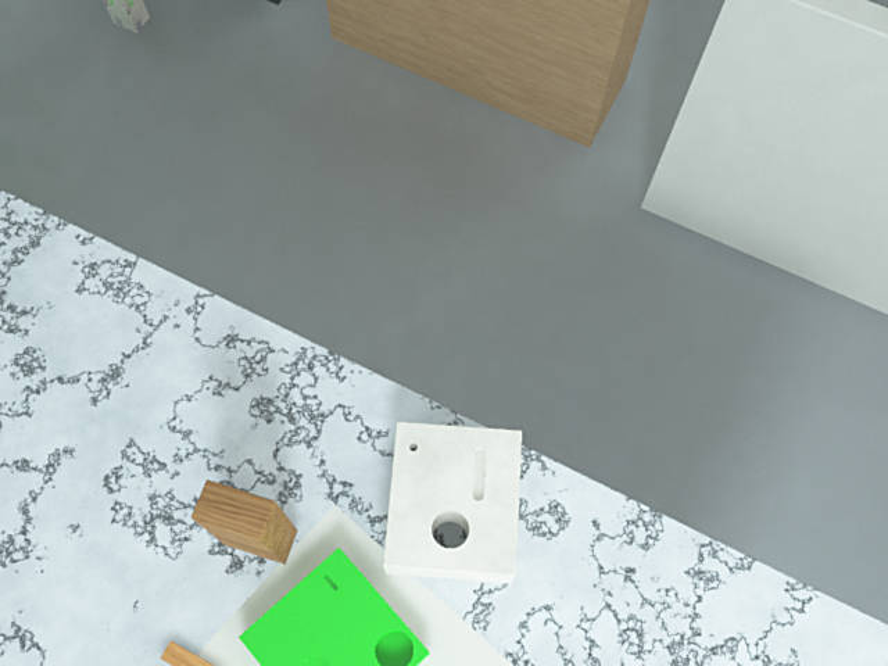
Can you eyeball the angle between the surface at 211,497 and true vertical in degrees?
90
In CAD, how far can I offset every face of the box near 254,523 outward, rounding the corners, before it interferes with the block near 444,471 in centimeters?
11
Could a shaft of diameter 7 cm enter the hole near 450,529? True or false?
False.
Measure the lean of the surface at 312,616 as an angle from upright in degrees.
90
